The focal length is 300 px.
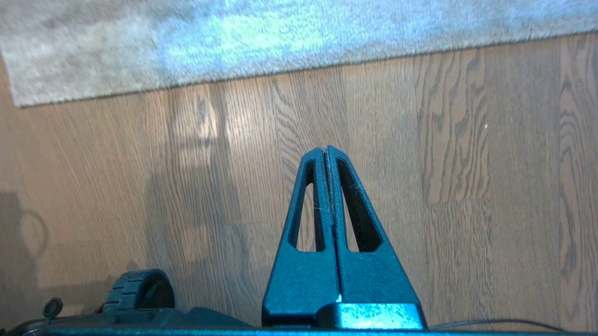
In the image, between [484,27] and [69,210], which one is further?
[69,210]

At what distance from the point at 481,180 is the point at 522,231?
128 mm

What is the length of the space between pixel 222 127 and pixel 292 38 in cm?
20.3

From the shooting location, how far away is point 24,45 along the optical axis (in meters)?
0.54

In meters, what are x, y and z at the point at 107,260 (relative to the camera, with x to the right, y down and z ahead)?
(-0.387, 0.179, 0.604)

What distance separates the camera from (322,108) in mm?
544

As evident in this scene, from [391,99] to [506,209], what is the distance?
297 mm

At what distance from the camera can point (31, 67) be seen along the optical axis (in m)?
0.55

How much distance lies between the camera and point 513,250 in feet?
1.86

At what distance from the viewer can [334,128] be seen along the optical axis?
548 millimetres

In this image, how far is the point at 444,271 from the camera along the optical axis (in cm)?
57.0

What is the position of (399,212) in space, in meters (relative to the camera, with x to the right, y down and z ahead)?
(0.185, 0.077, 0.561)

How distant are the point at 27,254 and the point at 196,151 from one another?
1.355ft

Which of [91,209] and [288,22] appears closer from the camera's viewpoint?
[288,22]

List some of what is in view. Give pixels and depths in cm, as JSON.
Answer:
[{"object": "base wheel", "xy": [137, 290], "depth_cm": 49.6}]

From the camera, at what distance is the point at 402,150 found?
54.7 centimetres

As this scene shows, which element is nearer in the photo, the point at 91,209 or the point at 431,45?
the point at 431,45

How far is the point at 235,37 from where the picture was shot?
20.73 inches
